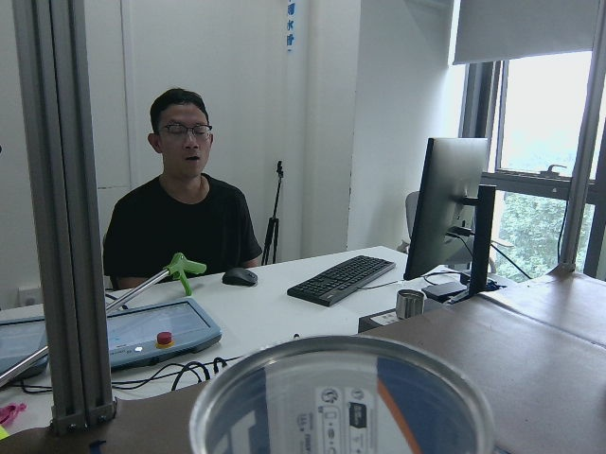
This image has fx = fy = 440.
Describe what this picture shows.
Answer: A man in glasses and a black T-shirt sits behind a white desk with a keyboard, mouse and monitor, while a round, clear-topped object fills the foreground.
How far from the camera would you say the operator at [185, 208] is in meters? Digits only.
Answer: 1.417
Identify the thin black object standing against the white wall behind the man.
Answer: It is a folded tripod or similar stand.
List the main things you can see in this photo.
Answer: Man, desk, monitor, keyboard, mouse, tripod, window, round lid
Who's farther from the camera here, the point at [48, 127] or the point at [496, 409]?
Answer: point at [496, 409]
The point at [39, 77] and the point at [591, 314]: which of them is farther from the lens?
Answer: point at [591, 314]
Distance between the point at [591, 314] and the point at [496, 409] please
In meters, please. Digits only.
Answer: 0.477
